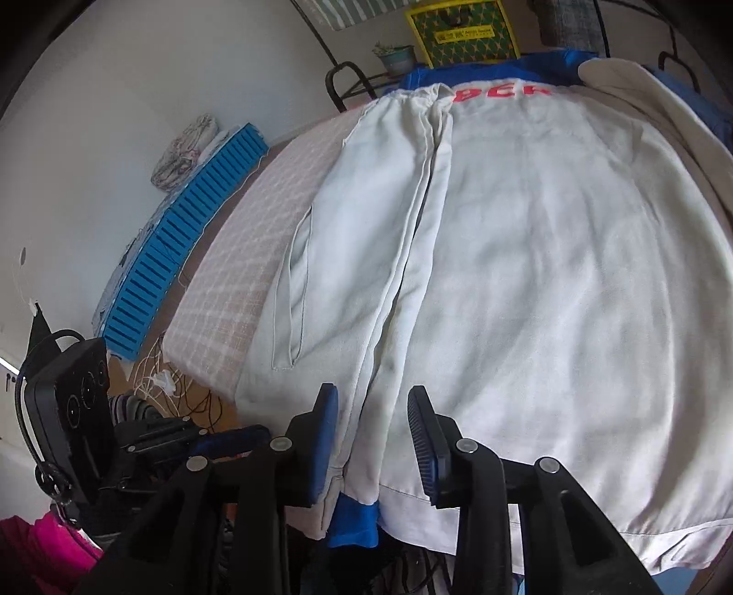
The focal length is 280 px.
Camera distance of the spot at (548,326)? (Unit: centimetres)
Around 13.6 centimetres.

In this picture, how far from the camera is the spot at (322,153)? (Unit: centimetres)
Around 42.9 centimetres.

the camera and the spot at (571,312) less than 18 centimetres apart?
Yes.

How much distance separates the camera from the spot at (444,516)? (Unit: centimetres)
Around 12.0 centimetres.

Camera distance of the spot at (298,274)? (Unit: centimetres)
Around 24.3 centimetres.

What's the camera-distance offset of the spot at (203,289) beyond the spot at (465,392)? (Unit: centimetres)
Around 27.1 centimetres.

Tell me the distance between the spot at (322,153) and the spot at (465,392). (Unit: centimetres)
Around 45.7 centimetres.

